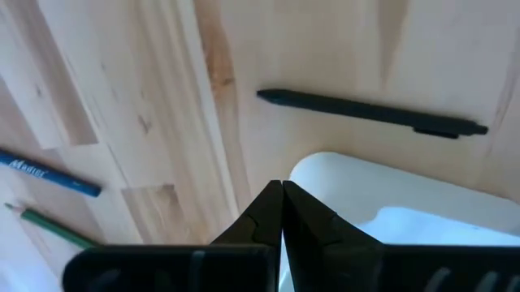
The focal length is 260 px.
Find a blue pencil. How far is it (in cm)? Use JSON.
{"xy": [49, 172], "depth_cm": 19.1}
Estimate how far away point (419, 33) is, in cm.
14.6
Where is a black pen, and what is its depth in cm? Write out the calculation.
Position in the image: (370, 113)
Opposite edges: (257, 95), (486, 133)
Size in pixels = sqrt((486 - 257)**2 + (133 - 95)**2) = 232 px
Physical size ~ 14.9 cm
Distance = focal length * physical size / size in pixels = 260 * 14.9 / 232 = 16.7 cm
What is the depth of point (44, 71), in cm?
16.1
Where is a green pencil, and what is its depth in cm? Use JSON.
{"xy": [49, 227], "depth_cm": 21.4}
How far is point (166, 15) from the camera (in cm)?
14.5
